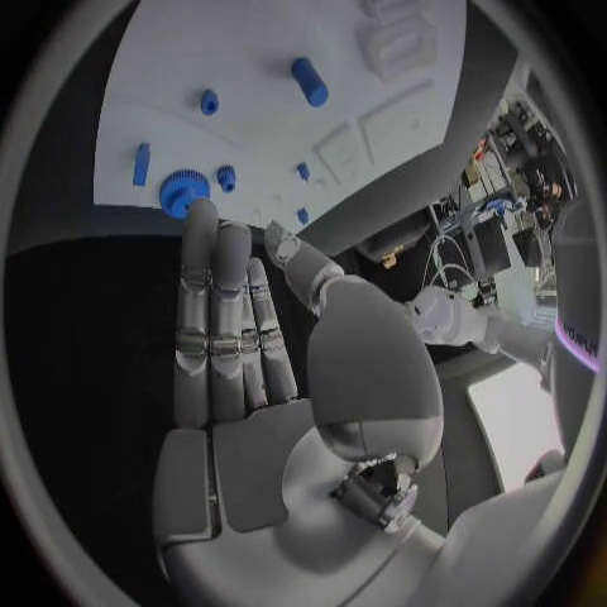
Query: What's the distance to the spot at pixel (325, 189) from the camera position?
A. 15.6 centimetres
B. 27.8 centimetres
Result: B.
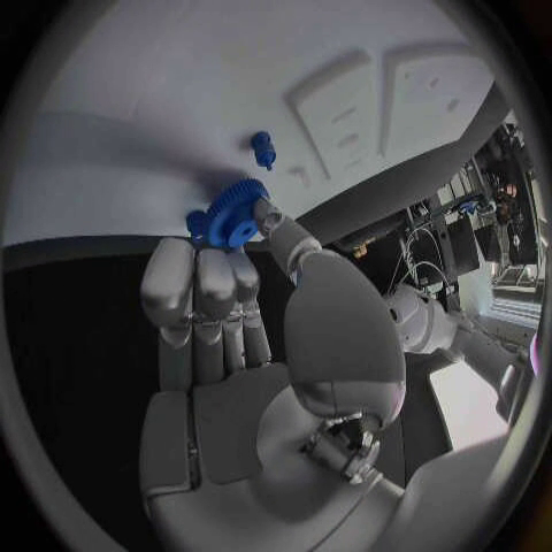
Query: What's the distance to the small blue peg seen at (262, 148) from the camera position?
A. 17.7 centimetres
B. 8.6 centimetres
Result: B.
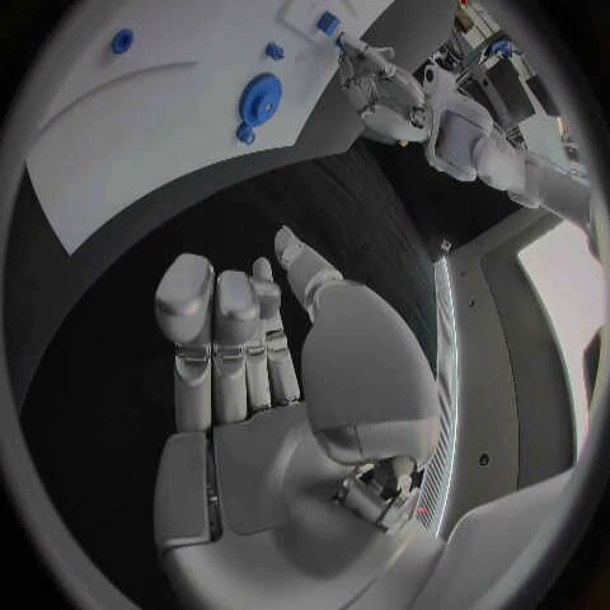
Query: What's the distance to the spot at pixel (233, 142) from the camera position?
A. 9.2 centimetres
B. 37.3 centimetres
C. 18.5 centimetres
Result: C.
